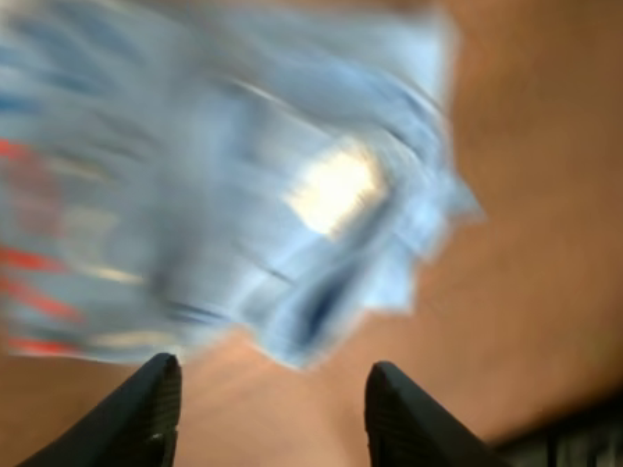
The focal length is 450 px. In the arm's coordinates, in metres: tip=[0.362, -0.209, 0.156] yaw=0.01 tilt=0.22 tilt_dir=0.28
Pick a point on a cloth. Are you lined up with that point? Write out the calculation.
Cloth: pixel (199, 146)
Going straight down, the gripper lands at: (210, 165)
Error right in the picture ≈ -0.006 m
Error up in the picture ≈ 0.010 m
Picture right, in the arm's axes = (cos(yaw), sin(yaw)) = (cos(0.01), sin(0.01)) = (1.000, 0.010)
Picture up, in the arm's axes = (-sin(yaw), cos(yaw)) = (-0.010, 1.000)
Move = error right × picture right + error up × picture up = -0.006 × (1.000, 0.010) + 0.010 × (-0.010, 1.000) = (-0.006, 0.010) m
New position = tip + move = (0.362, -0.209) + (-0.006, 0.010) = (0.356, -0.199) m
Length of the move = √((-0.006)² + 0.010²) = 0.012 m
Lined up (within 0.02 m)? 0.012 < 0.02, so yes
